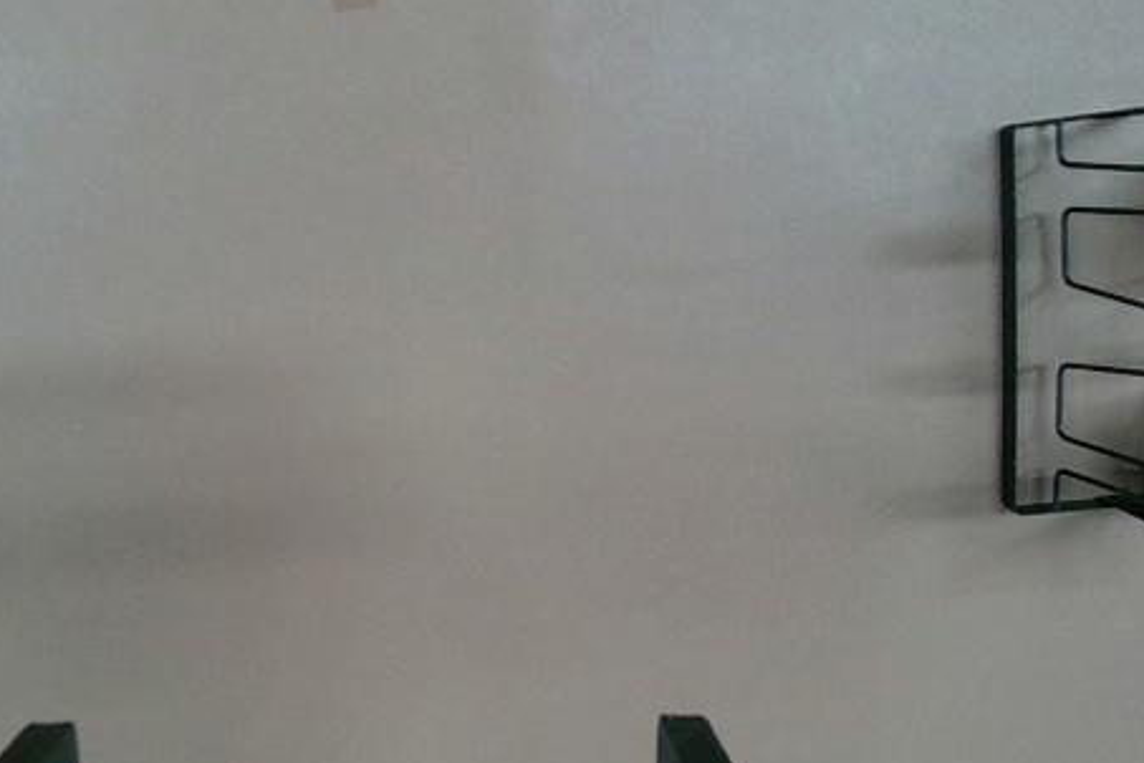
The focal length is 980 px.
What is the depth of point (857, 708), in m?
0.61
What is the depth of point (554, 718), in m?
0.61
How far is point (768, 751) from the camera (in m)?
0.61
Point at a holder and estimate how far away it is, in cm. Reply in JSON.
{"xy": [1122, 319], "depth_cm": 55.7}
